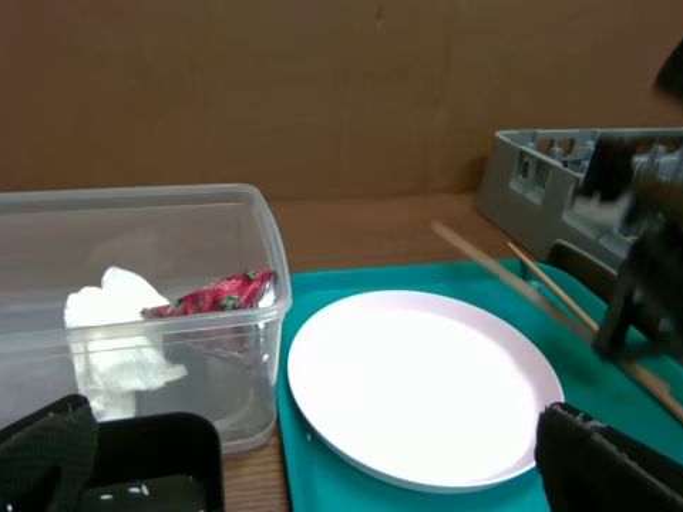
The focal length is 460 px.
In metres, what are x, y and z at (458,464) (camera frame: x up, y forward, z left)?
(-0.125, 0.278, -0.070)

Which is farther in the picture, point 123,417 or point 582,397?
point 582,397

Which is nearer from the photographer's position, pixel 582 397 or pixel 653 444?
pixel 653 444

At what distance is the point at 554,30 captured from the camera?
1.987ft

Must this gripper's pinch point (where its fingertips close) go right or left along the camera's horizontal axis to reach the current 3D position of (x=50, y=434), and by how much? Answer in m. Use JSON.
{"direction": "left", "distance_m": 0.045}

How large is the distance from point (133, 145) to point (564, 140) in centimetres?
56.1

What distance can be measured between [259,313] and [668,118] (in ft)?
2.510

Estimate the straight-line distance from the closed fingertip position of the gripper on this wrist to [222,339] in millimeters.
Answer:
153

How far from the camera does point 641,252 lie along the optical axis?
271 millimetres

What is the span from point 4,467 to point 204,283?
0.357 m

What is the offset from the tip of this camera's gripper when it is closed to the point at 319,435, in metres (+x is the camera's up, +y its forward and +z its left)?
(-0.080, 0.197, 0.009)

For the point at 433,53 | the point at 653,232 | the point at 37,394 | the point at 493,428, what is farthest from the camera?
the point at 433,53

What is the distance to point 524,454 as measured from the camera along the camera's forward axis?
0.280m

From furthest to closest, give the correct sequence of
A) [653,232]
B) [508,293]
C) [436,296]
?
[508,293]
[436,296]
[653,232]

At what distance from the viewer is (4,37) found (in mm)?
462

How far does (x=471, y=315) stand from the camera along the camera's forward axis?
0.388m

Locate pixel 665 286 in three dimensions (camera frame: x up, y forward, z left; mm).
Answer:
(-17, 261, -178)

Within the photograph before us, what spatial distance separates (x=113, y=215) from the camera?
364 mm

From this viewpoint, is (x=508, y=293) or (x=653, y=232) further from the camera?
(x=508, y=293)

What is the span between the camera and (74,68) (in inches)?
19.36

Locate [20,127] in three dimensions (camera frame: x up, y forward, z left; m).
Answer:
(0.147, 0.508, 0.367)

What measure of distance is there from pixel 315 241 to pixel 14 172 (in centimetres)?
36.8

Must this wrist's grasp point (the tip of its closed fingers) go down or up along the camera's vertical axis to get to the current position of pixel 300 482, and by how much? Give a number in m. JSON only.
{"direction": "down", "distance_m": 0.093}

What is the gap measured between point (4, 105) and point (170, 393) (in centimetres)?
44.6

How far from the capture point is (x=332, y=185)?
635 millimetres

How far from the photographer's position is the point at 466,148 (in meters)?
0.658

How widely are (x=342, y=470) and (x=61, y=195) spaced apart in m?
0.291
